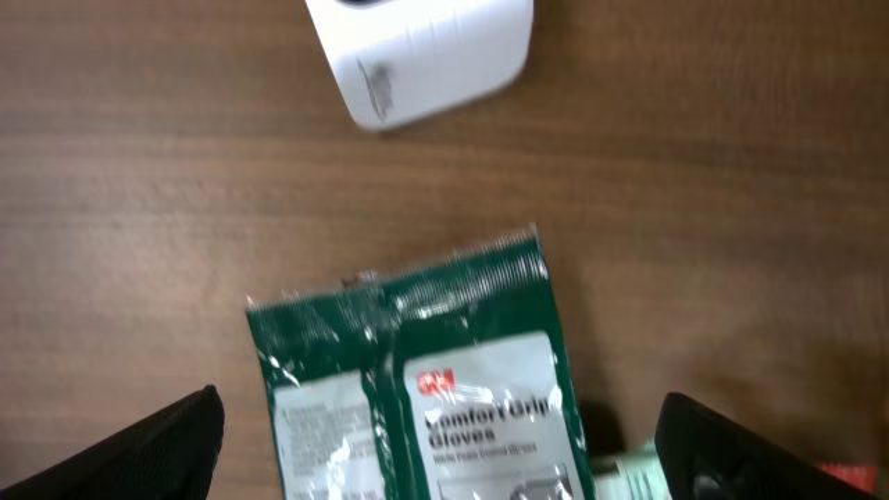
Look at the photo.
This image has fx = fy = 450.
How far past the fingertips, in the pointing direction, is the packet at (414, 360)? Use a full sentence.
The gripper's remaining advance to be level with the packet at (414, 360) is 7.7cm.
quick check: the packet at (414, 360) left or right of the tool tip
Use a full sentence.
Horizontally, the packet at (414, 360) is offset from the gripper to the left.
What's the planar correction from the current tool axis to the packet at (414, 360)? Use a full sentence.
Aligning the claw with the packet at (414, 360) in gripper coordinates takes 1.1cm left and 4.7cm down.
